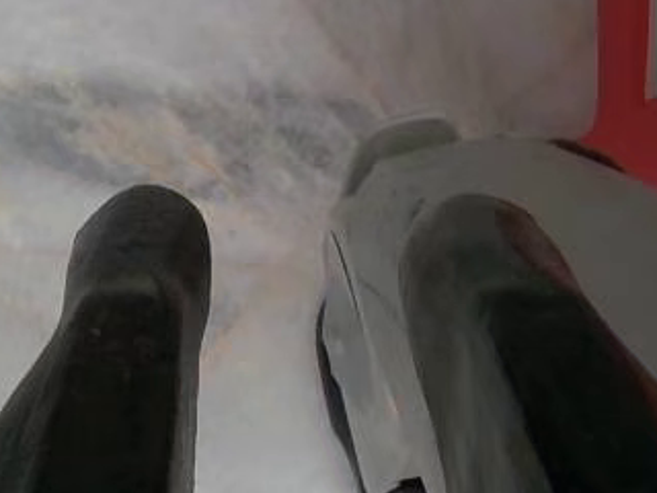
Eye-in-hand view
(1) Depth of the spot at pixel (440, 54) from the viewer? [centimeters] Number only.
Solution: 55.0
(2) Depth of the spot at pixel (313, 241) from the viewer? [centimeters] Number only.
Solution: 55.1
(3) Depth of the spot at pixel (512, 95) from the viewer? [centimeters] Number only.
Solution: 55.3
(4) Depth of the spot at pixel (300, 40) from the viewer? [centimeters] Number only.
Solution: 54.6
